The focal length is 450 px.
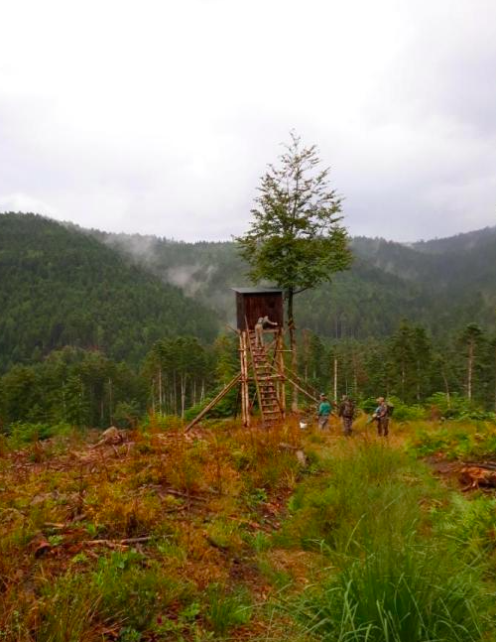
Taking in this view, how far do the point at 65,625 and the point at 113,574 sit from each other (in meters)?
0.98

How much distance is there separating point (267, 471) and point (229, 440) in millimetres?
2230

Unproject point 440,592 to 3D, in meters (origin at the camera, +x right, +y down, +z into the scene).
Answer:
(1.28, 1.80, 3.01)

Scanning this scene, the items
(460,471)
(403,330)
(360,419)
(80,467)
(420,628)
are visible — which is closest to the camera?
(420,628)

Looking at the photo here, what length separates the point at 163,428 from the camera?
1270 cm

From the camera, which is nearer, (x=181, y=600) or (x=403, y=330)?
(x=181, y=600)

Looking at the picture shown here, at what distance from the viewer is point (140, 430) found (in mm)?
11094

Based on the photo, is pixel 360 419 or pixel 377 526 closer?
pixel 377 526

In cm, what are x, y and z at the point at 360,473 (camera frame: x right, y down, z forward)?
(179, 243, 724)

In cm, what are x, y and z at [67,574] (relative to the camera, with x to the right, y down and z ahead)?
(-156, 220, 395)

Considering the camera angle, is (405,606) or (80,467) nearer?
(405,606)

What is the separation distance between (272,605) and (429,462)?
871 centimetres

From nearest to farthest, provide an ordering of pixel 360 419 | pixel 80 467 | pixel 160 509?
1. pixel 160 509
2. pixel 80 467
3. pixel 360 419

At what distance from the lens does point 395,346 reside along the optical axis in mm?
59625

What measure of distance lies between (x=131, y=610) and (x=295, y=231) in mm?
17581

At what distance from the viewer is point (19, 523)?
16.9ft

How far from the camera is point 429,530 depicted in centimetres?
554

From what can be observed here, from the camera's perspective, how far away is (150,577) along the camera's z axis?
422cm

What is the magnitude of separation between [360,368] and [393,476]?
2794 inches

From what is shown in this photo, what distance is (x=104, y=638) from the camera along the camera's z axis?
3453 mm

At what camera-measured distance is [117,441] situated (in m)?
11.1

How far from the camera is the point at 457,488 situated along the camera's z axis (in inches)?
319

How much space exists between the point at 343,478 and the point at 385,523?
2125 mm
